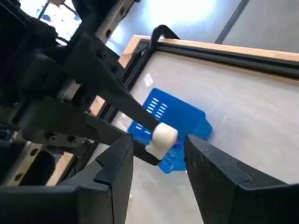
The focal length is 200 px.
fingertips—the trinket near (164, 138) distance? Distance from the claw tips to the trinket near (164, 138) is estimated at 0.4 centimeters.
